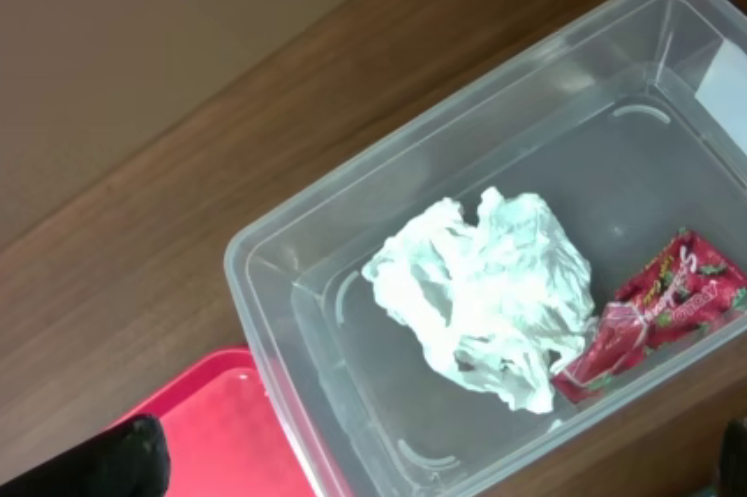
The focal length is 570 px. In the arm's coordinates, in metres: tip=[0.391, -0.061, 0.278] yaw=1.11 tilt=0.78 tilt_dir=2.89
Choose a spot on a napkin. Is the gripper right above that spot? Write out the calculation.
Napkin: at (488, 300)
Going straight down, the gripper lands at: (529, 433)
Offset right in the image ≈ -0.021 m
Offset up in the image ≈ 0.078 m
Image right, in the arm's axes = (cos(yaw), sin(yaw)) = (cos(1.11), sin(1.11)) = (0.445, 0.896)
Image up, in the arm's axes = (-sin(yaw), cos(yaw)) = (-0.896, 0.445)
Move = offset right × image right + offset up × image up = -0.021 × (0.445, 0.896) + 0.078 × (-0.896, 0.445) = (-0.079, 0.016) m
Goal = tip + move = (0.391, -0.061) + (-0.079, 0.016) = (0.312, -0.045) m
Distance to move = √((-0.079)² + 0.016²) = 0.081 m
Lined up (within 0.02 m)? 0.081 ≥ 0.02, so no
